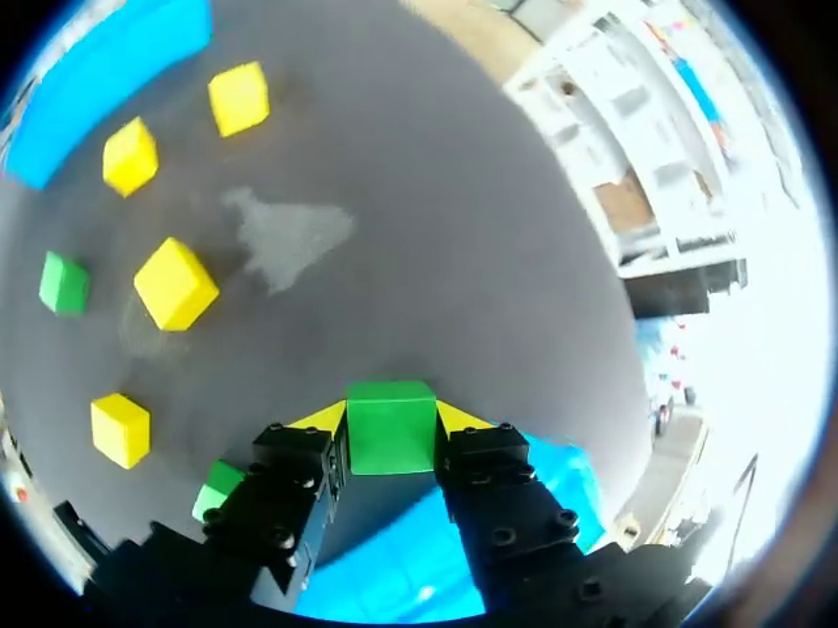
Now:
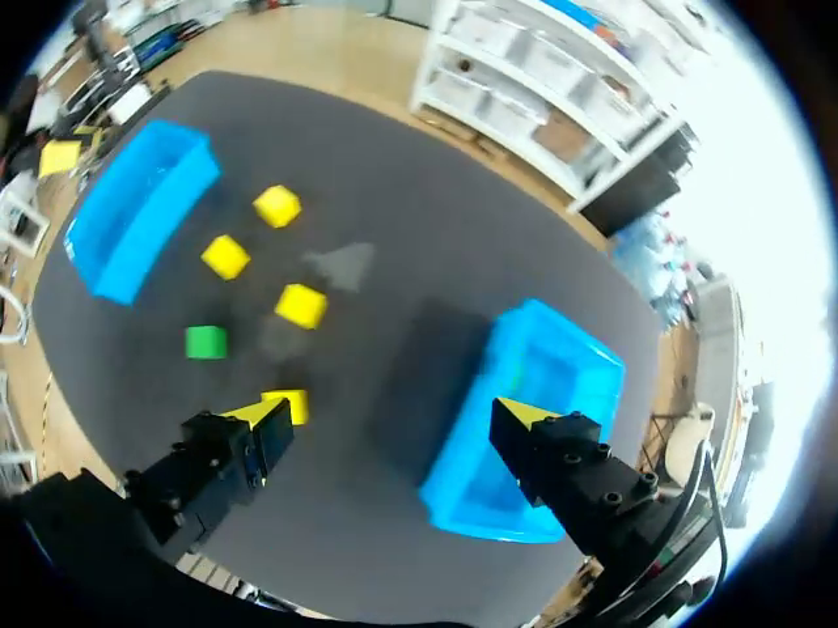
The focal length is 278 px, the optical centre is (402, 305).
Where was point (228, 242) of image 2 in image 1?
[139, 133]
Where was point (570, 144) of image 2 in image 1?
[627, 215]
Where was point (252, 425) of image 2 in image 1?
on the gripper
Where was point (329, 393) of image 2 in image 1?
[185, 439]
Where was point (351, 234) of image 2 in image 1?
[324, 187]
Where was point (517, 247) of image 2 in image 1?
[573, 329]
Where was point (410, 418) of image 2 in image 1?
hidden
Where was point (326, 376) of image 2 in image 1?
[187, 414]
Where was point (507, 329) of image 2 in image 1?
hidden
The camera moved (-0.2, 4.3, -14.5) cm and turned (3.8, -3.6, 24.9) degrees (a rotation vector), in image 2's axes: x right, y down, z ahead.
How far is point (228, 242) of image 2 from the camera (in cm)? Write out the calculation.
Match in image 1: (139, 133)
Lens distortion: too large to triangulate
Depth by eye ≈ 24.0 cm
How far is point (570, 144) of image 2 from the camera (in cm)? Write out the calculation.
Match in image 1: (627, 215)
Lens distortion: too large to triangulate
Depth by eye ≈ 111.8 cm
